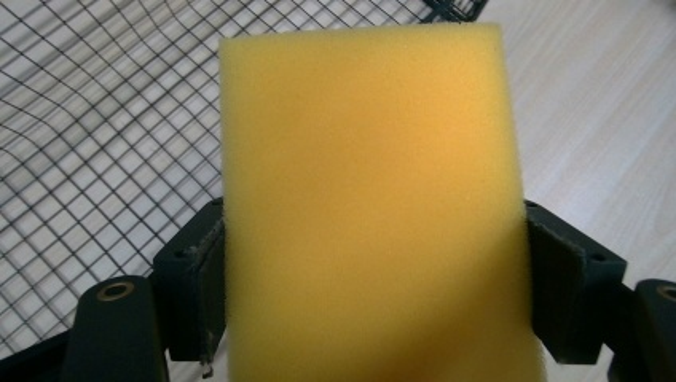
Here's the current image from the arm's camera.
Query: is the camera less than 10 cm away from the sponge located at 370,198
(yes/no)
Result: Yes.
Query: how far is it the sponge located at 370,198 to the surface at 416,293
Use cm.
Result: It comes to 2.3 cm.
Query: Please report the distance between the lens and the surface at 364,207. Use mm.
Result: Approximately 77 mm.
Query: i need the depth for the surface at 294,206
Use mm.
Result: Around 76 mm.
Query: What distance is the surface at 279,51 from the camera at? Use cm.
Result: About 7.9 cm.
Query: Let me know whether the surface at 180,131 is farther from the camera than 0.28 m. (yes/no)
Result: No.
